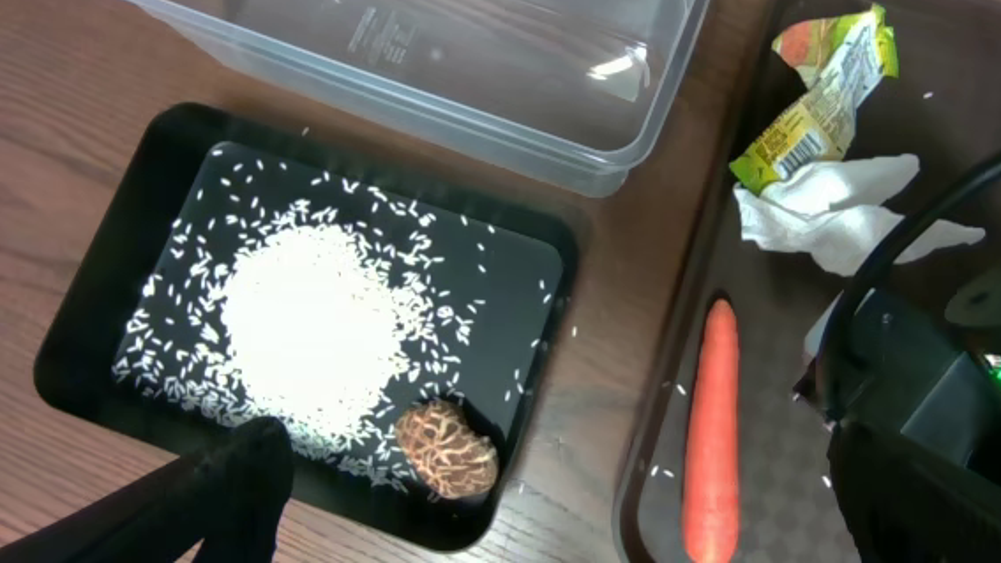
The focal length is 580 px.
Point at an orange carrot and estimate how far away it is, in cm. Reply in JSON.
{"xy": [712, 431], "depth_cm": 31.5}
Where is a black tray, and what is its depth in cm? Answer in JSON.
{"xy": [442, 526], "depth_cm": 32.0}
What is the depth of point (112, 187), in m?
0.38
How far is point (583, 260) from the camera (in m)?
0.36
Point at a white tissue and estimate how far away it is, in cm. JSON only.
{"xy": [818, 212], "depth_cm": 32.7}
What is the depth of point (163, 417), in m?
0.34
